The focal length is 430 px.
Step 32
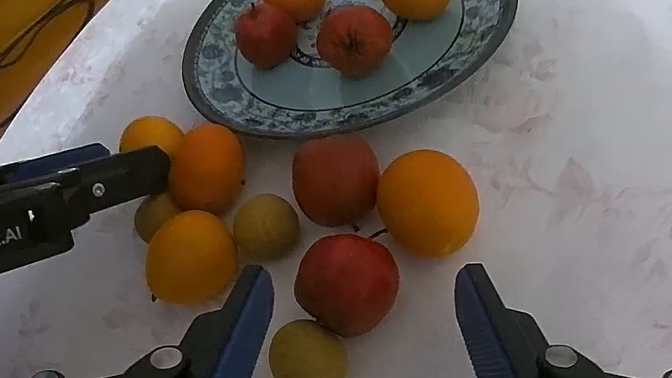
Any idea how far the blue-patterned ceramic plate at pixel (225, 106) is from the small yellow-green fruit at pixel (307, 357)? Straight line: 12.3 cm.
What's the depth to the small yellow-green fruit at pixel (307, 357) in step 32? Roughly 11.7 cm from the viewpoint.
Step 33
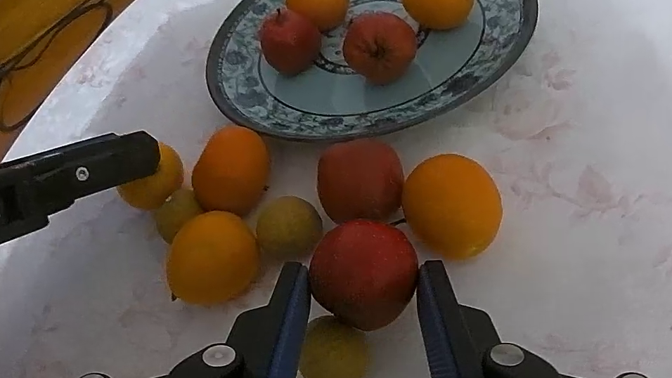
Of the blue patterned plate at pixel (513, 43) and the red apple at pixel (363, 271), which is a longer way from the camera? The farther one is the blue patterned plate.
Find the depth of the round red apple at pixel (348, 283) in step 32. The round red apple at pixel (348, 283) in step 32 sits about 11.8 cm away.
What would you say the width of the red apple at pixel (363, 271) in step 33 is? My estimate is 2.9 cm.
